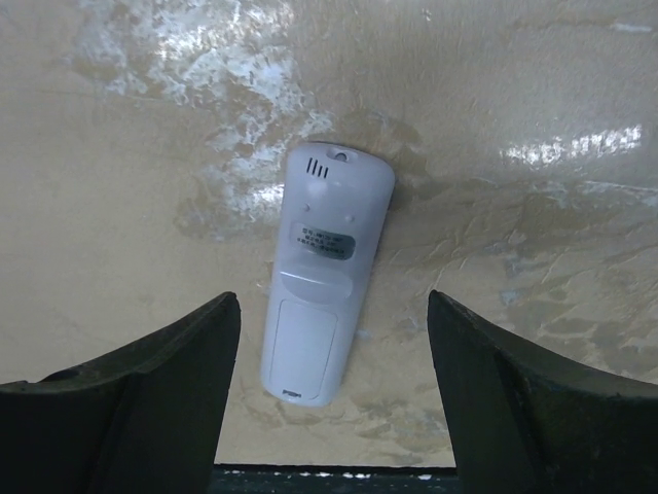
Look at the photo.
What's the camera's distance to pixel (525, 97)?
15.0 centimeters
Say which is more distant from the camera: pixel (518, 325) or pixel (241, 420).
pixel (241, 420)
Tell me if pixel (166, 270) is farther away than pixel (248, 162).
yes
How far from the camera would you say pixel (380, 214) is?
16.8 centimeters
